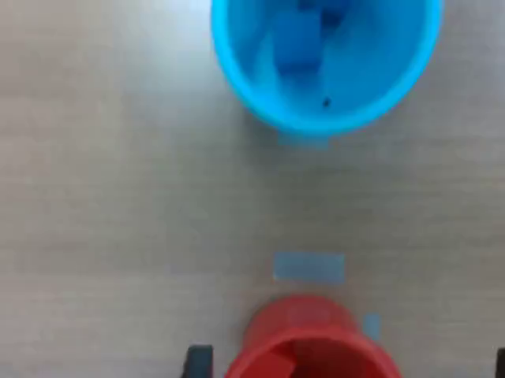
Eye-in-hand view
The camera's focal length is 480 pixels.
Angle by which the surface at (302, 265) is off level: 1°
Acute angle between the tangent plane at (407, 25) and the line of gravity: 5°
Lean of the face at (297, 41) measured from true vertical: 82°
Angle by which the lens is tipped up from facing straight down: 7°
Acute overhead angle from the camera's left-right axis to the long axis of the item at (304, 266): 3°
